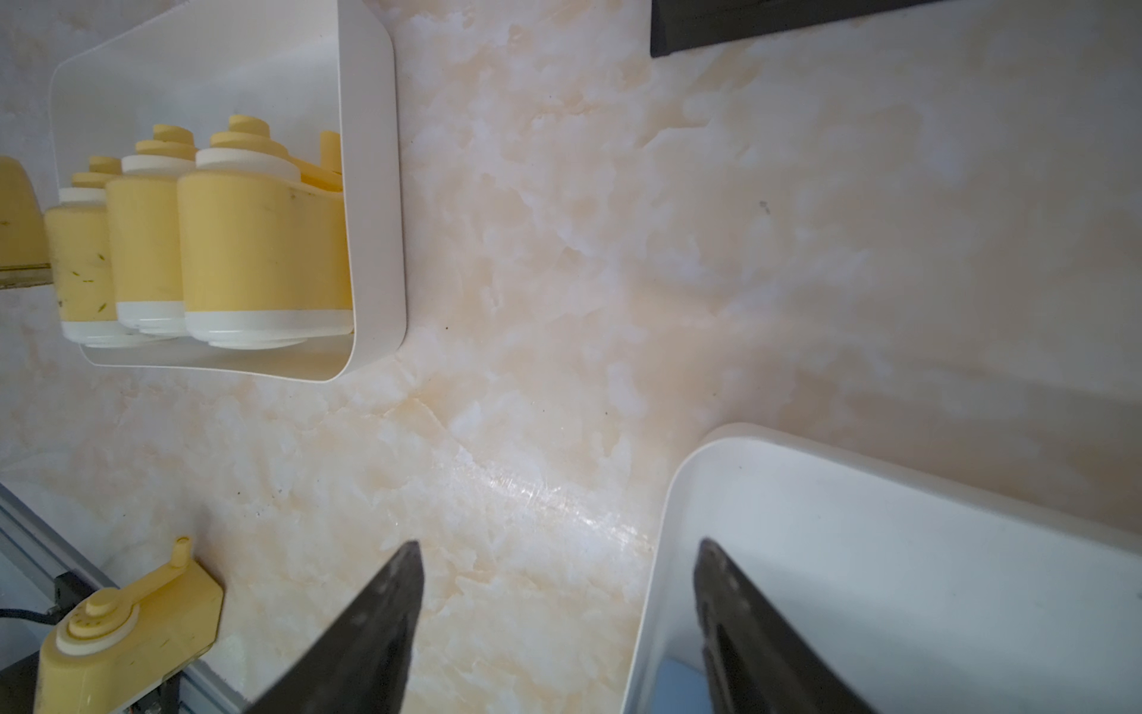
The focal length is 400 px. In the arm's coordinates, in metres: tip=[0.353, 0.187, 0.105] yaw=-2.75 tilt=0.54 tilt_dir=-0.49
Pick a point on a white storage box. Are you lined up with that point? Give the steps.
White storage box: pixel (291, 63)
Spot straight below the gripper: (635, 452)
Gap right in the picture ≈ -0.210 m
Gap up in the picture ≈ 0.201 m
Picture right, in the arm's axes = (cos(yaw), sin(yaw)) = (cos(-2.75), sin(-2.75)) = (-0.924, -0.382)
Picture up, in the arm's axes = (-sin(yaw), cos(yaw)) = (0.382, -0.924)
Move = gap right × picture right + gap up × picture up = -0.210 × (-0.924, -0.382) + 0.201 × (0.382, -0.924) = (0.271, -0.106) m
Target = tip + move = (0.353, 0.187) + (0.271, -0.106) = (0.624, 0.081) m
Distance to move = √(0.271² + (-0.106)²) = 0.291 m
Lined up (within 0.02 m)? 0.291 ≥ 0.02, so no
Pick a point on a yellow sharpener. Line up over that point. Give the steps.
Yellow sharpener: pixel (137, 630)
Spot straight below the gripper: (635, 452)
Gap right in the picture ≈ -0.316 m
Gap up in the picture ≈ -0.134 m
Picture right, in the arm's axes = (cos(yaw), sin(yaw)) = (cos(-2.75), sin(-2.75)) = (-0.924, -0.382)
Picture up, in the arm's axes = (-sin(yaw), cos(yaw)) = (0.382, -0.924)
Move = gap right × picture right + gap up × picture up = -0.316 × (-0.924, -0.382) + (-0.134) × (0.382, -0.924) = (0.241, 0.245) m
Target = tip + move = (0.353, 0.187) + (0.241, 0.245) = (0.594, 0.432) m
Distance to move = √(0.241² + 0.245²) = 0.344 m
Lined up before the move (within 0.02 m)? 0.344 ≥ 0.02, so no
